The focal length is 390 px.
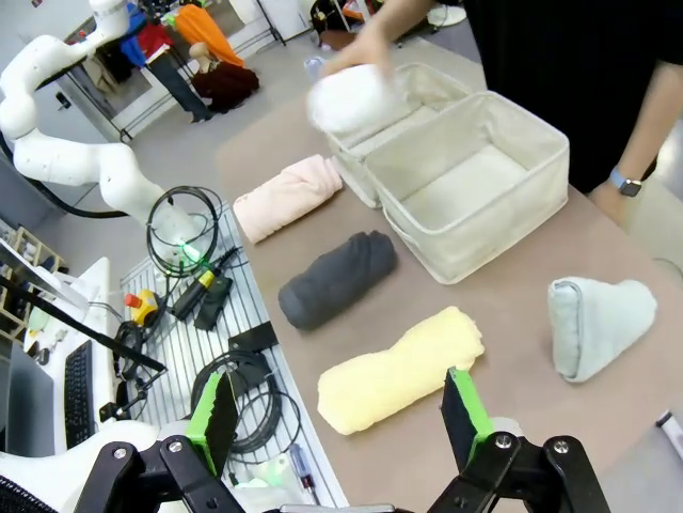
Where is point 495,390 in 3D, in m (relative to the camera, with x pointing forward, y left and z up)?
(0.493, -0.214, -0.175)

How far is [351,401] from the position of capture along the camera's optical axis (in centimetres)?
49.0

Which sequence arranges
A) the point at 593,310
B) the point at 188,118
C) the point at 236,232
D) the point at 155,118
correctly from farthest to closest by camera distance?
the point at 155,118 → the point at 188,118 → the point at 236,232 → the point at 593,310

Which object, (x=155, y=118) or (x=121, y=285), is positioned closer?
(x=121, y=285)

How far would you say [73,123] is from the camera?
3.325 m

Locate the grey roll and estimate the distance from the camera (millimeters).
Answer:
[336, 280], 611 millimeters

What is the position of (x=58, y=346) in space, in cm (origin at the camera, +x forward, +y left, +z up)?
(108.3, 100.0, -28.7)

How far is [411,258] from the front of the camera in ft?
2.167

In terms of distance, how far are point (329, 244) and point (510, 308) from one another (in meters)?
0.360

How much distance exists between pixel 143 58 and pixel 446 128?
131.79 inches

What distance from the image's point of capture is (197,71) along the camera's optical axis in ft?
10.682

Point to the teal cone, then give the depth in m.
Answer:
(598, 322), 0.370 m

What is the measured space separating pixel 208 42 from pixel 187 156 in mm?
1149

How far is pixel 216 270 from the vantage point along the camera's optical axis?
3.337 feet

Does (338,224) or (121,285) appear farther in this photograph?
(121,285)

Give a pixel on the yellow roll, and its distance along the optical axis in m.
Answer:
[400, 369], 0.489 m

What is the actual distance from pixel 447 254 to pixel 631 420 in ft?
1.189

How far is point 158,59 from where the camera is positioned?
9.450 ft

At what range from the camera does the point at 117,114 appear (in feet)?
12.251

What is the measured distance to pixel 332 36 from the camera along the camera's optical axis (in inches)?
126.84
